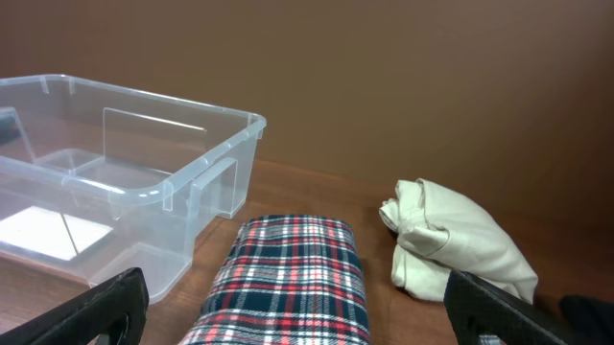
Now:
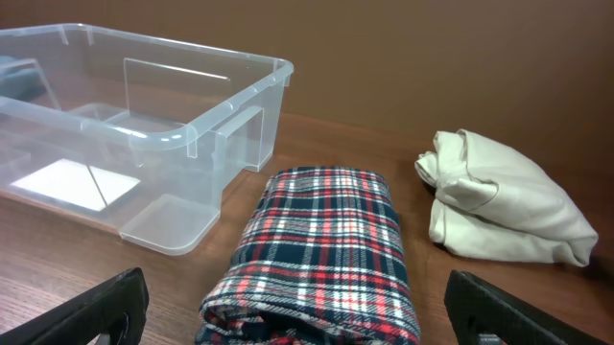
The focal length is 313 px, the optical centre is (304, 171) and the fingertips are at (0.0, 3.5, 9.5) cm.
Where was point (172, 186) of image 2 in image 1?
[145, 234]
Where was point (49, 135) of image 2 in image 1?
[20, 185]
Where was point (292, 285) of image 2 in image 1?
[258, 332]
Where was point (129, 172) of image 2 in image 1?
[102, 220]
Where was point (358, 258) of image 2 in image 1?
[321, 304]
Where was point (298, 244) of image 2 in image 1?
[266, 292]
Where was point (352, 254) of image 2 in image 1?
[316, 301]
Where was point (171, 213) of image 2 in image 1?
[142, 261]
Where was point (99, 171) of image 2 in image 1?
[71, 219]
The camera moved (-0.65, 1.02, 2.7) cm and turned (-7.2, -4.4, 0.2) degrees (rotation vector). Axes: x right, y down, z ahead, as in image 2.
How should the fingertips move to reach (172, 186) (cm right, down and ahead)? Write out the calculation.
In image 1: (145, 234)
Lens distortion: small
Corrected for the turn = (145, 234) rotated by (7.2, 4.4, -0.2) degrees = (177, 193)
Disparity in y = 193 - 186 = 7 px, too small to triangulate
Depth ≈ 25.0 cm
Right of the camera = (x - centre x) · depth / focal length = (172 - 304) · 25.0 / 313 = -10.5 cm
Down from the camera = (y - centre y) · depth / focal length = (186 - 171) · 25.0 / 313 = 1.2 cm
Offset = (right, down, depth) - fingertips = (-10.5, 1.2, 25.0) - (0.0, 3.5, 9.5) = (-10.5, -2.3, 15.5) cm
Is that point where the fingertips would close? no
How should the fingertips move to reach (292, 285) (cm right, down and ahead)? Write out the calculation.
In image 1: (258, 332)
Lens distortion: small
Corrected for the turn = (258, 332) rotated by (7.2, 4.4, -0.2) degrees = (285, 284)
Disparity in x = 285 - 292 = -7 px, too small to triangulate
Depth ≈ 21.3 cm
Right of the camera = (x - centre x) · depth / focal length = (292 - 304) · 21.3 / 313 = -0.8 cm
Down from the camera = (y - centre y) · depth / focal length = (285 - 171) · 21.3 / 313 = 7.8 cm
Offset = (right, down, depth) - fingertips = (-0.8, 7.8, 21.3) - (0.0, 3.5, 9.5) = (-0.8, 4.3, 11.8) cm
Is that point where the fingertips would close? no
